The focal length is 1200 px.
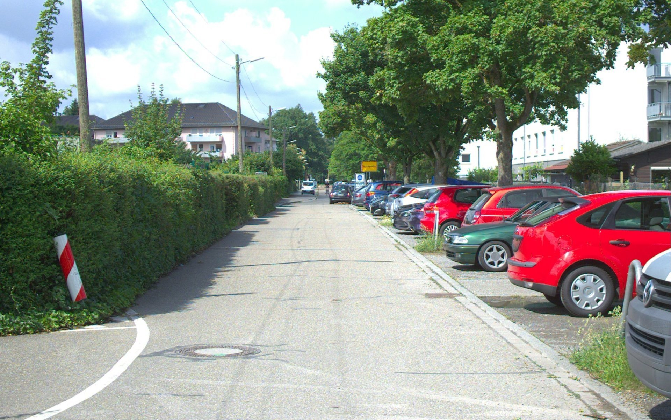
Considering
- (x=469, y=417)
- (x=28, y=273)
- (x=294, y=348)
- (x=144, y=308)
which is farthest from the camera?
(x=144, y=308)

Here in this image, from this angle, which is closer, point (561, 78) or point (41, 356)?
point (41, 356)

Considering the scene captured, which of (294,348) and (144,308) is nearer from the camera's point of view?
(294,348)

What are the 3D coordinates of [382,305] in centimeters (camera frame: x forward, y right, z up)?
(1548, 64, -127)

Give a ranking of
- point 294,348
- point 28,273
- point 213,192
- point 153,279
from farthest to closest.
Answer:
1. point 213,192
2. point 153,279
3. point 28,273
4. point 294,348

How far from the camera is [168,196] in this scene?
64.1 feet

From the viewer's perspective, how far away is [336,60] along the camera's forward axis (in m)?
44.3

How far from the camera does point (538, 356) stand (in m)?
11.0

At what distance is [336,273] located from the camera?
20.7 m

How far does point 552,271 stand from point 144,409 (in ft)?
23.2

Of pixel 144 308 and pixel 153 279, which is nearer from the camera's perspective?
pixel 144 308

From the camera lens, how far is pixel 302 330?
12.7 metres

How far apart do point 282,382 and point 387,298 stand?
7.14m

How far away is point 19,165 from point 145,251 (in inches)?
179

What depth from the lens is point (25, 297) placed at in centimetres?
1263

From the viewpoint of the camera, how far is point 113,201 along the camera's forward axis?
14.6 meters

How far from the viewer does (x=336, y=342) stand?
11.8 meters

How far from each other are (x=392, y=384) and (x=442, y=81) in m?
16.0

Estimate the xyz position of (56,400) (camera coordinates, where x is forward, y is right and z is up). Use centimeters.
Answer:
(858, -198, -138)

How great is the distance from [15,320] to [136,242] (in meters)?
3.93

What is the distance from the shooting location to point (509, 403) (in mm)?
8491

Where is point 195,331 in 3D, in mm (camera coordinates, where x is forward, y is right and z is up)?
(12554, -1441, -1311)

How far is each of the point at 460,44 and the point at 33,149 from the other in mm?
12985
